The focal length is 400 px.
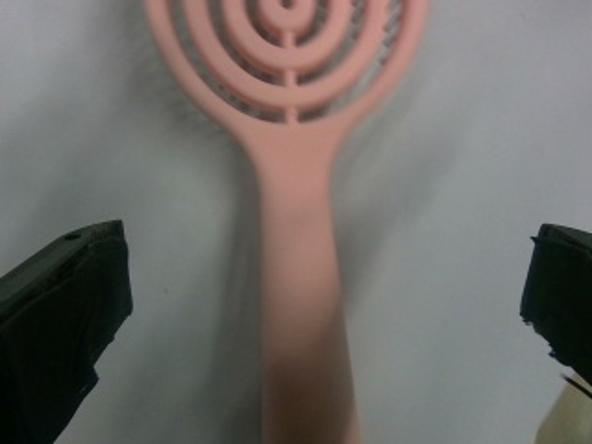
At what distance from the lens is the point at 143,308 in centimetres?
13.1

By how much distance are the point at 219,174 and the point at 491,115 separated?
0.334 ft

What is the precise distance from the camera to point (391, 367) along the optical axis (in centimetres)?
14.6

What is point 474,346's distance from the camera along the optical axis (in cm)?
15.1

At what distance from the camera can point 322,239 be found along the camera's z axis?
0.364ft

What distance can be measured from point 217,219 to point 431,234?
7.7 centimetres

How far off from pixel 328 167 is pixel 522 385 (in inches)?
4.67

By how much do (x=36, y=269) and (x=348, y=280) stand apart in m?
0.10

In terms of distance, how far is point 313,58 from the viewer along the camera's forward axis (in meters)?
0.10

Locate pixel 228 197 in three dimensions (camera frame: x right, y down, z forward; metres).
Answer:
(-0.023, -0.008, 0.134)

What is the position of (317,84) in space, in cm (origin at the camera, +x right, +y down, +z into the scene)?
(0.6, -3.7, 10.7)

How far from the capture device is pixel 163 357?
132mm

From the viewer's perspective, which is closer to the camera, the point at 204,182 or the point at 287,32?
the point at 287,32

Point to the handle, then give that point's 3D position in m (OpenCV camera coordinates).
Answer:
(295, 230), at (0.000, 0.002, 0.109)

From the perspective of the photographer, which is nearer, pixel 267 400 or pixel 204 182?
pixel 267 400

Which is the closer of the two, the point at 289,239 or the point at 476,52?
the point at 289,239

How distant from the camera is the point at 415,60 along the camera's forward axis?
14.3 centimetres

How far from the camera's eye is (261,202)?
0.357 feet
